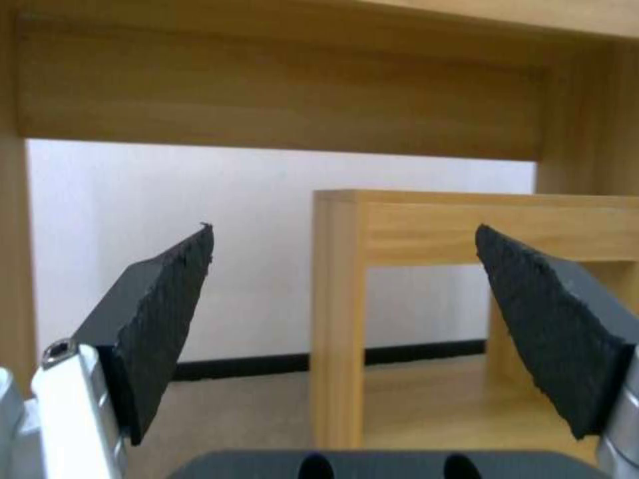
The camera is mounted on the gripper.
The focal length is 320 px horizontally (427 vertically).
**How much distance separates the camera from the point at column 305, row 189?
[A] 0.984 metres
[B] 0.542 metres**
[A]

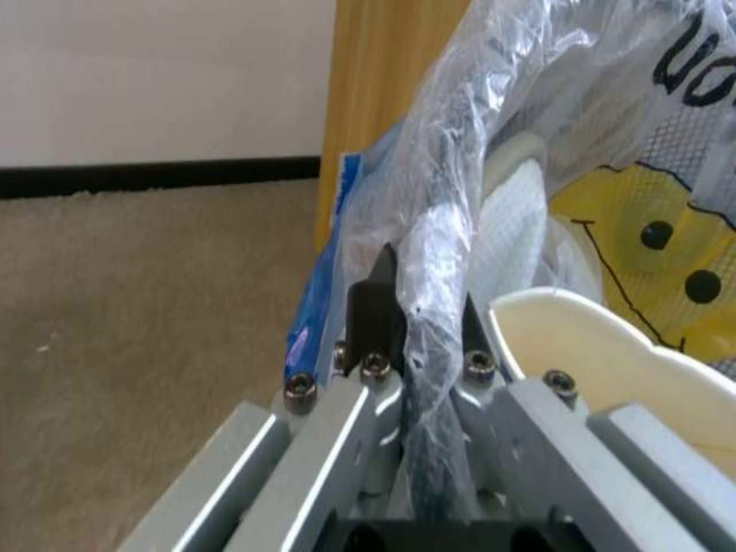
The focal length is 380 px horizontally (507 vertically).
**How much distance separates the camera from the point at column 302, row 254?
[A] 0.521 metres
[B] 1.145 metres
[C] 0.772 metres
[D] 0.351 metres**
[C]

